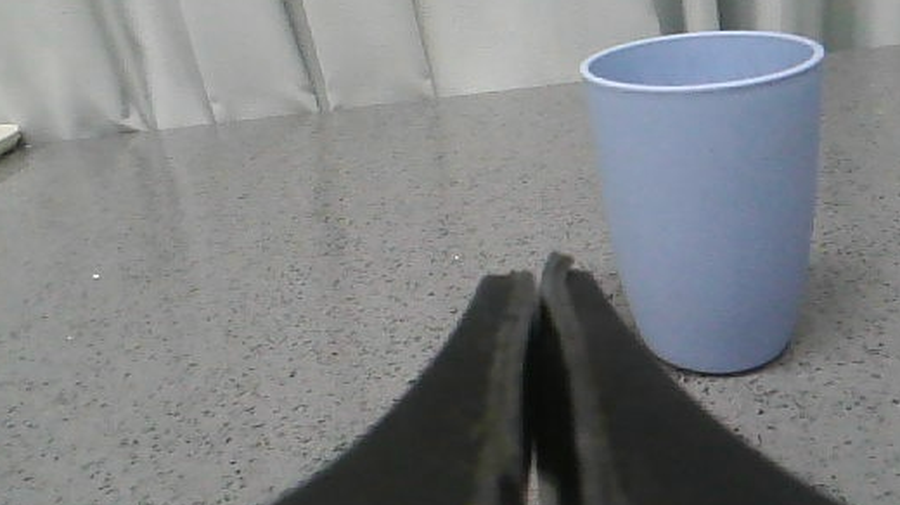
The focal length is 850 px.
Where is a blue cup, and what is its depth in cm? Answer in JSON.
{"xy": [705, 198], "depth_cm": 25.7}
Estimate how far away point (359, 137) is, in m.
0.611
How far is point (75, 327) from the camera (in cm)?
37.8
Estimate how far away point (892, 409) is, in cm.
26.2
